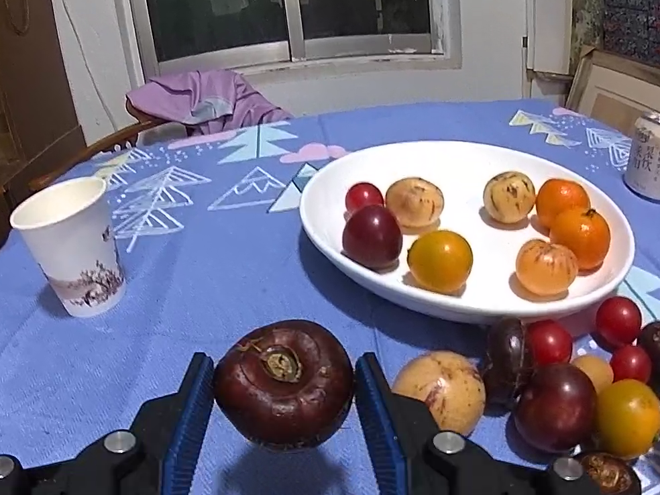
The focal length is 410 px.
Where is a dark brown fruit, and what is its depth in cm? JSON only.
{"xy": [283, 385], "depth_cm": 11.2}
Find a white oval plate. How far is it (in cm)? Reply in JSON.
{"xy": [462, 167], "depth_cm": 36.5}
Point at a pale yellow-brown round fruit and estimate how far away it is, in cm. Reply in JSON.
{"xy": [443, 379], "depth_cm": 15.6}
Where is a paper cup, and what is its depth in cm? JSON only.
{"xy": [63, 222], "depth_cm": 22.7}
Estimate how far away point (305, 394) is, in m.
0.109
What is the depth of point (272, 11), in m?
1.269
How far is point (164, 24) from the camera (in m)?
1.277
